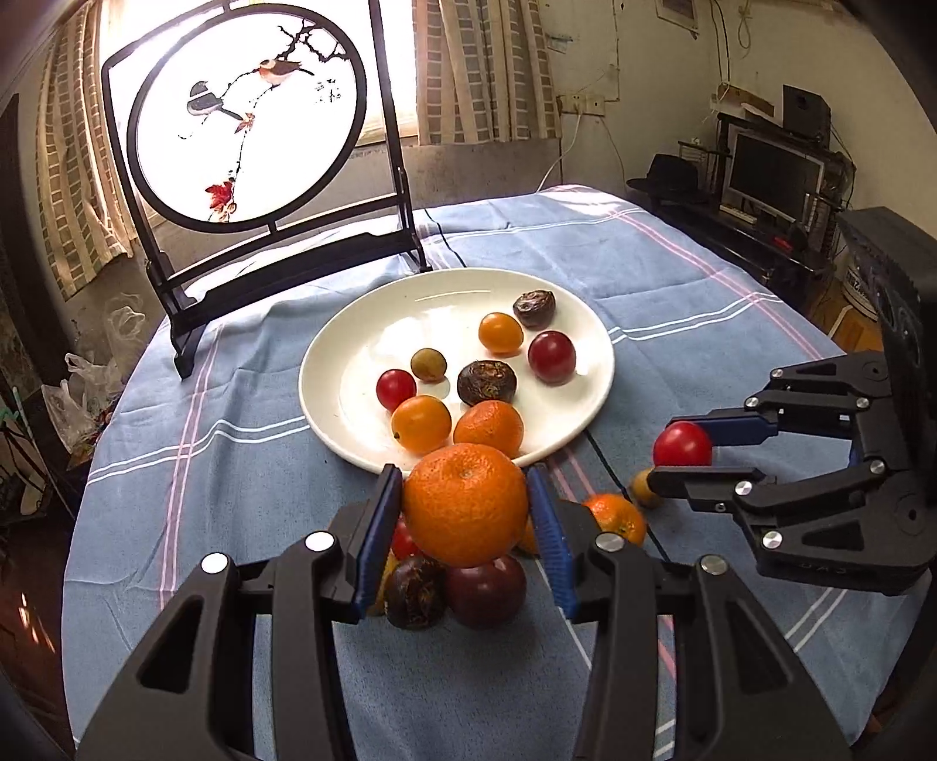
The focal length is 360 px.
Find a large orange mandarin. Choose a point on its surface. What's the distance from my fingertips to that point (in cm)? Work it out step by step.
Where the fingertips would meet: pixel (462, 478), depth ≈ 13.1 cm
Large orange mandarin: pixel (463, 495), depth ≈ 10.6 cm
Forward = object depth - fingertip depth = 10.6 - 13.1 = -2.5 cm
Right of the fingertips ≈ 0.0 cm
Down from the fingertips ≈ -0.1 cm
Distance = √(forward² + right² + down²) = √((-2.5)² + 0.0² + (-0.1)²) = 2.5 cm
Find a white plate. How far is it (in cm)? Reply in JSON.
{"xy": [437, 310], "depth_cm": 36.9}
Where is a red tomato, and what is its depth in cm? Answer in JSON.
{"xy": [684, 442], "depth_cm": 14.0}
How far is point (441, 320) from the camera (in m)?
0.358
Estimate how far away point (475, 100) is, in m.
0.730
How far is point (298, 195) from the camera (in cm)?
36.2
